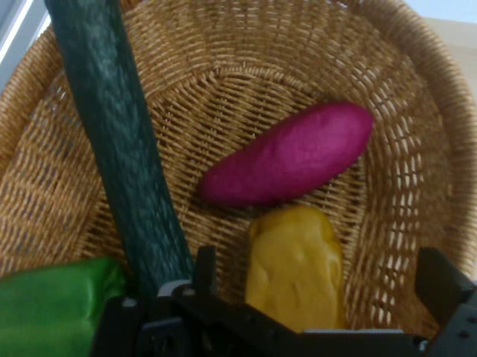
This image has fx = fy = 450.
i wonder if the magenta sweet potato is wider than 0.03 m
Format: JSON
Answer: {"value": true}
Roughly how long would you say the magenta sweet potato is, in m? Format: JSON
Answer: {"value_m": 0.11}
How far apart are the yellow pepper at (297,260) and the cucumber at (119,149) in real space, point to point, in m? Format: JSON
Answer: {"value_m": 0.11}
